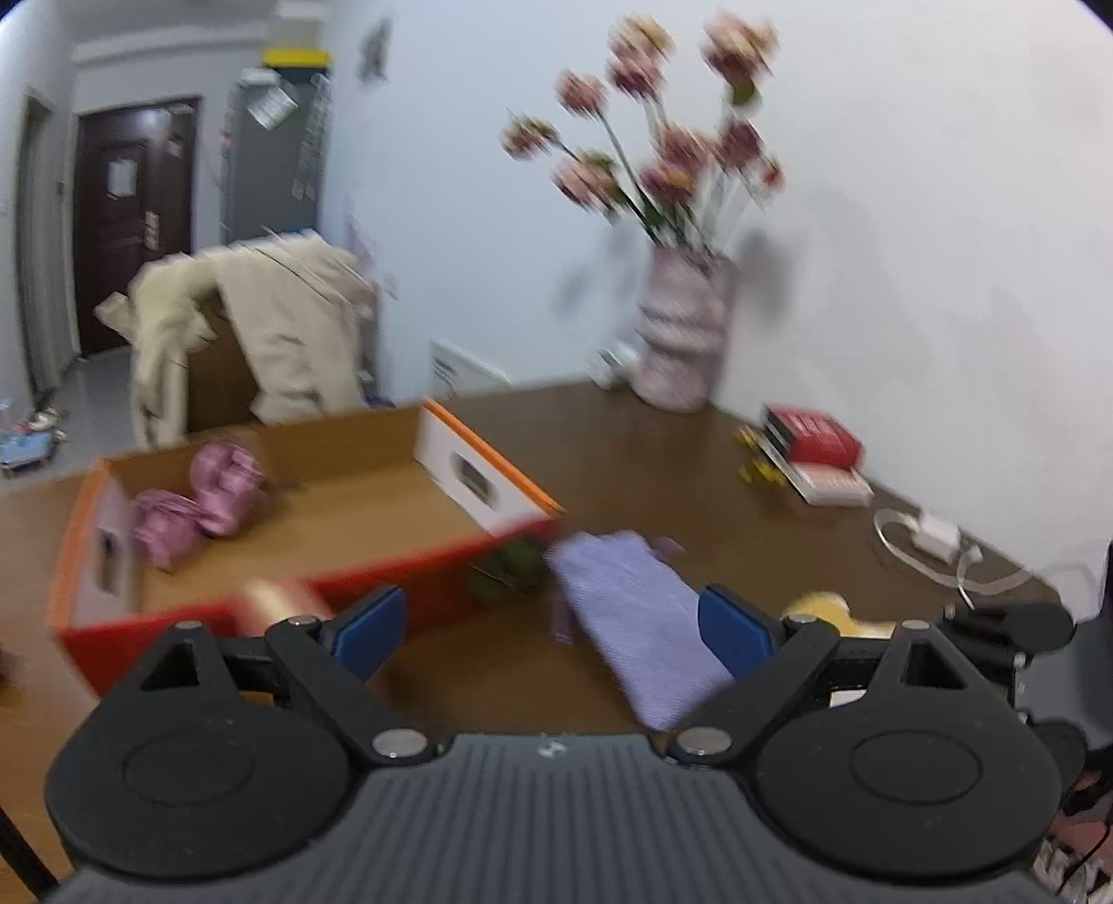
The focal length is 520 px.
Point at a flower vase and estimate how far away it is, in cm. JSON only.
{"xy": [686, 312], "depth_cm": 68.6}
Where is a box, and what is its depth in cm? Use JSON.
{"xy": [403, 497], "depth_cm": 46.7}
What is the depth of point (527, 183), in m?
1.065
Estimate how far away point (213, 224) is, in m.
3.321
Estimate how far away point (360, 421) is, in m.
0.467
